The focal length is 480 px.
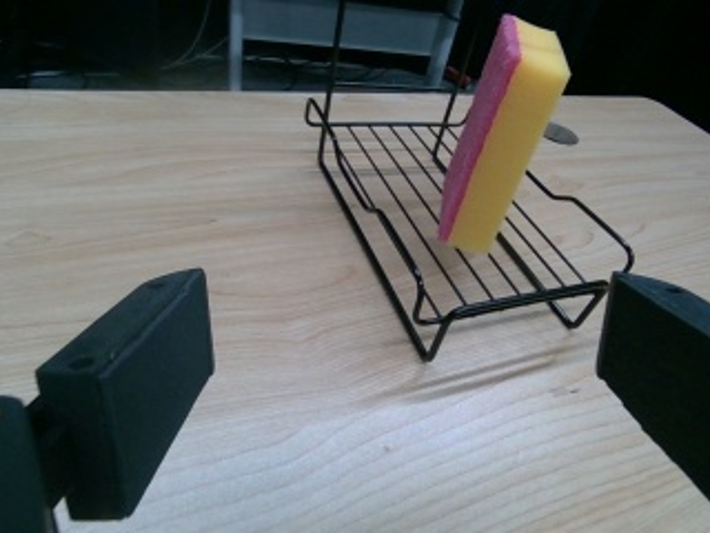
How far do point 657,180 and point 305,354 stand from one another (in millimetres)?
420

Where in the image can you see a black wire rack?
(411, 223)

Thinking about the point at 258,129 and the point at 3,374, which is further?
the point at 258,129

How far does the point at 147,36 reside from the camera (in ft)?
4.57

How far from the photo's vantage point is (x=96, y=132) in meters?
0.35

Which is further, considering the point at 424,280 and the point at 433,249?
the point at 433,249

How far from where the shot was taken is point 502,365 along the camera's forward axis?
0.27 metres

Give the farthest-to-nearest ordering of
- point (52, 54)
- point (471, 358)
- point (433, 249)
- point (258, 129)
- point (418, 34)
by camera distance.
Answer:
1. point (418, 34)
2. point (52, 54)
3. point (258, 129)
4. point (433, 249)
5. point (471, 358)

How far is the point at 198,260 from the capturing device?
0.28 metres

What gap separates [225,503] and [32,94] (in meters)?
0.35

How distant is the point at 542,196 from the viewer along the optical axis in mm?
409

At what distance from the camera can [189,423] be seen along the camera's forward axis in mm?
213

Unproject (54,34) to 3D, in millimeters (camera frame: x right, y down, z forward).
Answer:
(-1002, -773, 1605)

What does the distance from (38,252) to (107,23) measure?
150.3 centimetres

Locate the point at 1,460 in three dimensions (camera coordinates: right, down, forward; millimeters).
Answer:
(-38, 21, 52)

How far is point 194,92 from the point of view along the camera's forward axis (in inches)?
16.61

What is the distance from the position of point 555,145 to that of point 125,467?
50.9cm

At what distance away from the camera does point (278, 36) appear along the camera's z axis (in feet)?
5.40
